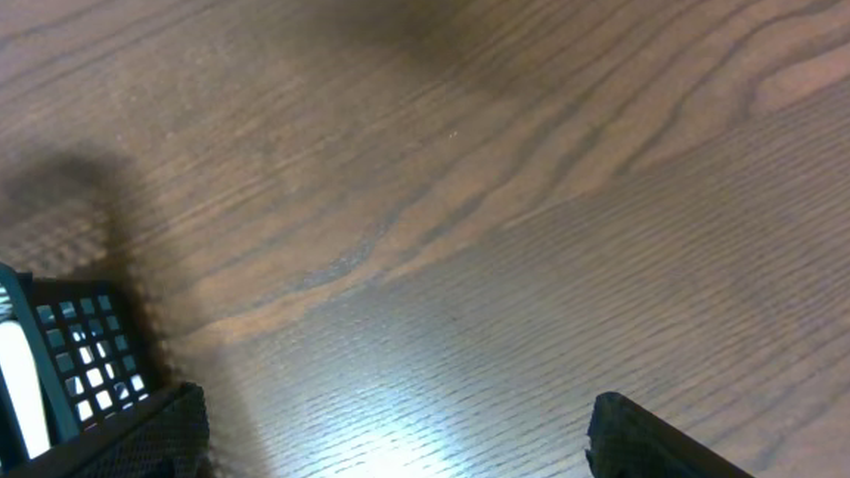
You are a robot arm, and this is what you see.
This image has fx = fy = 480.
<question>Which way must you shift to be aligned with the black basket at [98, 378]: left or right?</question>
<answer>left</answer>
<question>Tell me whether the jaws would still fall short of the black basket at [98, 378] once pushed 5 centimeters along their axis.</question>
<answer>yes</answer>
